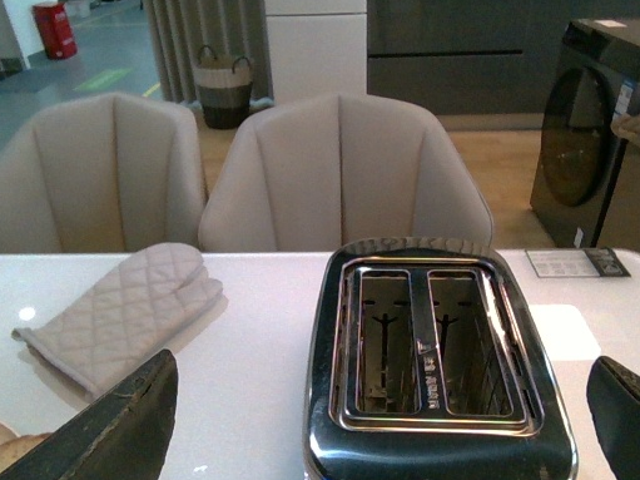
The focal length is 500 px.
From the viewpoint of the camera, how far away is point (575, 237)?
1.880 meters

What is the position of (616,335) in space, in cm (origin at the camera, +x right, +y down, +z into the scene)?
(36.5, 11.7, 59.1)

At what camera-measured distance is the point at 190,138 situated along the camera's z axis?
36.03 inches

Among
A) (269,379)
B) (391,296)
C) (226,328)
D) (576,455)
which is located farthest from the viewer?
(226,328)

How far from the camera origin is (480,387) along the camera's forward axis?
0.367 meters

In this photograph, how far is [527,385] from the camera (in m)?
0.291

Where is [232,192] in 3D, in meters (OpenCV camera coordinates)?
(-0.145, -0.079, 0.840)

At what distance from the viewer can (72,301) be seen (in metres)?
0.683

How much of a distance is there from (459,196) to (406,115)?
17.1 cm

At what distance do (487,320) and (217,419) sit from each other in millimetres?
302

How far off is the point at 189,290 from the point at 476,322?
39.9 cm

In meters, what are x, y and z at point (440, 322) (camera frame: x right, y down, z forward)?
(0.102, 0.070, 0.416)

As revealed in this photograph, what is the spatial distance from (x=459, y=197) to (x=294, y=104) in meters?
0.325

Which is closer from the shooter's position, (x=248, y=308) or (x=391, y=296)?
(x=391, y=296)

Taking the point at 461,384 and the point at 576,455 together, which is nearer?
the point at 576,455

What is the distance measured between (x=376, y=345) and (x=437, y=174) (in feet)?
1.655

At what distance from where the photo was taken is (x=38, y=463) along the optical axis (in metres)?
0.069

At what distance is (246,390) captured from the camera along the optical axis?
1.768ft

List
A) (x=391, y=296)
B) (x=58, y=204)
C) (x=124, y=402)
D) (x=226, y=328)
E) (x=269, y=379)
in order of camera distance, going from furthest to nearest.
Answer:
(x=58, y=204), (x=226, y=328), (x=269, y=379), (x=391, y=296), (x=124, y=402)

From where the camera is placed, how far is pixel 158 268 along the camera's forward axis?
2.264 feet

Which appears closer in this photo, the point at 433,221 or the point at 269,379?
the point at 269,379

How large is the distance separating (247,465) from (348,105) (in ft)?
2.042

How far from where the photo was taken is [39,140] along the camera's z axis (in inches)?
38.00
